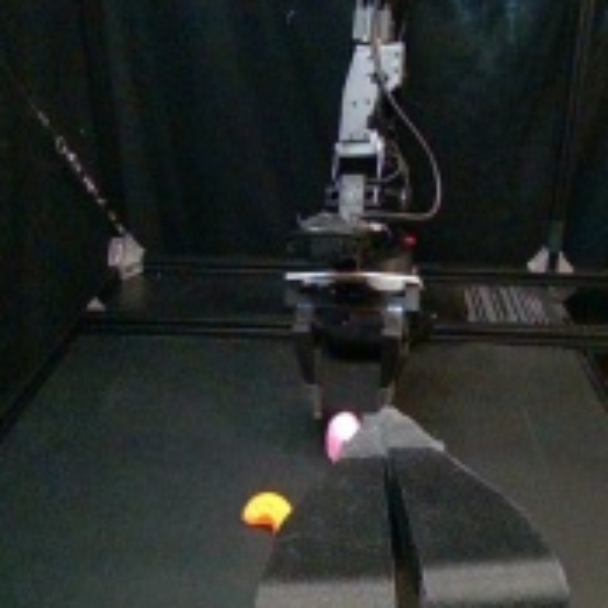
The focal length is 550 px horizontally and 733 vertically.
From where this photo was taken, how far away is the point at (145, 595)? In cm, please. 50.1 centimeters from the camera.
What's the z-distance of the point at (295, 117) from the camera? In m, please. Maybe 1.027 meters.
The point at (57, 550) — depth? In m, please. I'd say 0.557 meters.
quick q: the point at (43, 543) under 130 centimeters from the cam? yes
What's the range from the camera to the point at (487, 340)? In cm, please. 80.1 centimeters, roughly.
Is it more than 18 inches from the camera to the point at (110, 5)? yes
